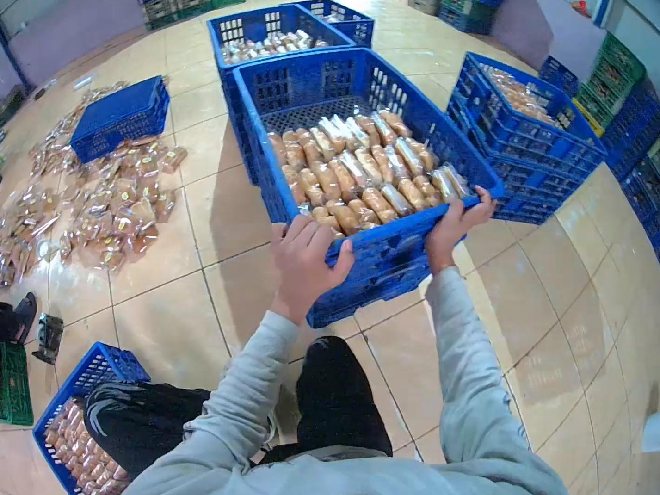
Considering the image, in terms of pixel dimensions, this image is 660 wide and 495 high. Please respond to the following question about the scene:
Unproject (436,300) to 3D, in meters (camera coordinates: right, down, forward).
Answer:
(0.171, 0.083, 0.425)

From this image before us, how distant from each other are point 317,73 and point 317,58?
0.176ft

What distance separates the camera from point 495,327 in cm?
85.7

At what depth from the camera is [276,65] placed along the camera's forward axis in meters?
0.623

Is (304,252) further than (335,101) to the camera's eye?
No

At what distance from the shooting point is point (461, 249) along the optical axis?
101.5cm

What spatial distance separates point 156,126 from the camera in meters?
1.160

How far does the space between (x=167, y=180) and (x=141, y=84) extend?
2.324 feet

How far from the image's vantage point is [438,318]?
0.416 m

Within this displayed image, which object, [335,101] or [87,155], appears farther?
[87,155]

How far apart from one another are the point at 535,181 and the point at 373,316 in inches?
34.36

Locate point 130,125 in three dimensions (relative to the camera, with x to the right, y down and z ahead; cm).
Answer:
(-101.6, -65.0, 110.7)

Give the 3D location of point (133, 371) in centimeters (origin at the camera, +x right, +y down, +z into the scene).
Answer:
(-60.5, 39.1, 66.7)

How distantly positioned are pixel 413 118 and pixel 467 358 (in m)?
0.556

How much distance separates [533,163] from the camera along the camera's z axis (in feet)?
2.611

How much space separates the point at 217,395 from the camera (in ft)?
1.105

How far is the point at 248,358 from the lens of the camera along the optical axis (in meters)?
0.359

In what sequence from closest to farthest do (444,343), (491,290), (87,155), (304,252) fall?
(304,252)
(444,343)
(491,290)
(87,155)

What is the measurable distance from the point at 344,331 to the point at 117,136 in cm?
146.2

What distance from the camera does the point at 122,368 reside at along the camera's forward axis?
0.628 meters

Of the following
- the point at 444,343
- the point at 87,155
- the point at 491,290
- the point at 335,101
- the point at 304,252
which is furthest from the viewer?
the point at 87,155

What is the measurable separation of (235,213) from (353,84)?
24.19 inches

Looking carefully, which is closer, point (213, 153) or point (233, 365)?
point (233, 365)
